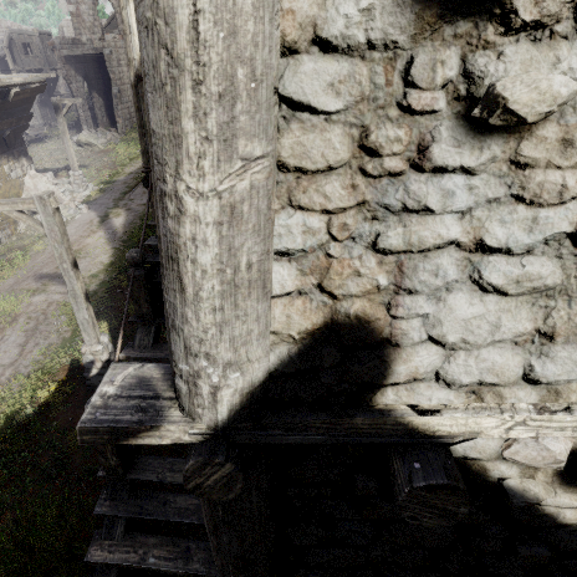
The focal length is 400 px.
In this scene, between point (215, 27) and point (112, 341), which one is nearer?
point (215, 27)

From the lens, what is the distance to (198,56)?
47.7 inches

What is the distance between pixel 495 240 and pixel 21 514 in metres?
8.38

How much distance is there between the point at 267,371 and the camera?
1.92 meters

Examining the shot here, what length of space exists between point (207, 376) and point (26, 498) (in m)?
7.85

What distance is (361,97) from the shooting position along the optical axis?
4.66ft

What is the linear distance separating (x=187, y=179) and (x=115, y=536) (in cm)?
566

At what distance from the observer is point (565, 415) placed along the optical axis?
76.0 inches

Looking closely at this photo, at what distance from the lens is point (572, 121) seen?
4.81 feet

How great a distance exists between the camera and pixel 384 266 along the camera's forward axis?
1699mm

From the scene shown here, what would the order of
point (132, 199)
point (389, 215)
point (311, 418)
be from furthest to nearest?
1. point (132, 199)
2. point (311, 418)
3. point (389, 215)

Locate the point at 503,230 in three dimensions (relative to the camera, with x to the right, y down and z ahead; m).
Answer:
(0.83, -0.23, 1.64)

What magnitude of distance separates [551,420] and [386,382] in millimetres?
755

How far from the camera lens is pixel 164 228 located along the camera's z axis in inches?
61.6

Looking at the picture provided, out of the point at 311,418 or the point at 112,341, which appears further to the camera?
the point at 112,341

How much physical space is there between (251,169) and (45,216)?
7.52 metres

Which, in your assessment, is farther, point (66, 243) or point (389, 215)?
point (66, 243)

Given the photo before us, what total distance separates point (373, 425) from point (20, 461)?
8725mm

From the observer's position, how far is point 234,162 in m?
1.38

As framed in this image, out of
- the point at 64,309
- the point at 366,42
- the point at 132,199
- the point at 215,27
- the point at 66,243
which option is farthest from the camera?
the point at 132,199

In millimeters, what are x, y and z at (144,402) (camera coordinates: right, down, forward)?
(-793, 624, 2126)

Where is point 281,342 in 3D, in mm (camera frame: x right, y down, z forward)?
(-40, 253, 1863)

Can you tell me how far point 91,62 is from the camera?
31.0 m
